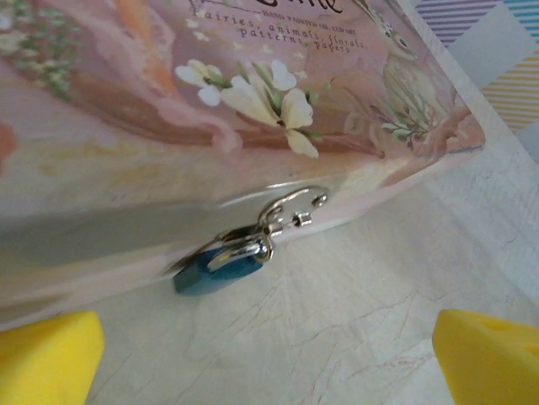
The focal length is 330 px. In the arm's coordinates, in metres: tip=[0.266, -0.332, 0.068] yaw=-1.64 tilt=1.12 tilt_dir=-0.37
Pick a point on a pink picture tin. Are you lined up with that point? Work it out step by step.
Pink picture tin: at (211, 101)
Going straight down, the gripper lands at: (202, 354)
Error right in the image ≈ -0.036 m (measured parallel to the ground, though from here the point appears right of the landing spot)
Error up in the image ≈ 0.036 m
Image right, in the arm's axes = (cos(yaw), sin(yaw)) = (cos(-1.64), sin(-1.64)) = (-0.069, -0.998)
Image up, in the arm's axes = (-sin(yaw), cos(yaw)) = (0.998, -0.069)
Move = error right · image right + error up · image up = -0.036 · (-0.069, -0.998) + 0.036 · (0.998, -0.069) = (0.038, 0.033) m
New position = tip + move = (0.266, -0.332) + (0.038, 0.033) = (0.304, -0.299) m
Distance to move = √(0.038² + 0.033²) = 0.050 m
Lined up (within 0.02 m)? 0.050 ≥ 0.02, so no
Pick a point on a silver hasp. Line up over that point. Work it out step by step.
Silver hasp: at (282, 215)
Going straight down, the gripper lands at: (202, 354)
Error right in the image ≈ -0.006 m (measured parallel to the ground, though from here the point appears right of the landing spot)
Error up in the image ≈ 0.026 m
Image right, in the arm's axes = (cos(yaw), sin(yaw)) = (cos(-1.64), sin(-1.64)) = (-0.069, -0.998)
Image up, in the arm's axes = (-sin(yaw), cos(yaw)) = (0.998, -0.069)
Move = error right · image right + error up · image up = -0.006 · (-0.069, -0.998) + 0.026 · (0.998, -0.069) = (0.026, 0.004) m
New position = tip + move = (0.266, -0.332) + (0.026, 0.004) = (0.292, -0.328) m
Distance to move = √(0.026² + 0.004²) = 0.026 m
Lined up to begin with (within 0.02 m)? 0.026 ≥ 0.02, so no
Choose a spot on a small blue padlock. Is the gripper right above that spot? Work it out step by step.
Small blue padlock: at (216, 274)
Going straight down, the gripper lands at: (202, 354)
Error right in the image ≈ -0.011 m (measured parallel to the ground, though from here the point appears right of the landing spot)
Error up in the image ≈ 0.018 m
Image right, in the arm's axes = (cos(yaw), sin(yaw)) = (cos(-1.64), sin(-1.64)) = (-0.069, -0.998)
Image up, in the arm's axes = (-sin(yaw), cos(yaw)) = (0.998, -0.069)
Move = error right · image right + error up · image up = -0.011 · (-0.069, -0.998) + 0.018 · (0.998, -0.069) = (0.019, 0.010) m
New position = tip + move = (0.266, -0.332) + (0.019, 0.010) = (0.285, -0.322) m
Distance to move = √(0.019² + 0.010²) = 0.021 m
Lined up (within 0.02 m)? 0.021 ≥ 0.02, so no
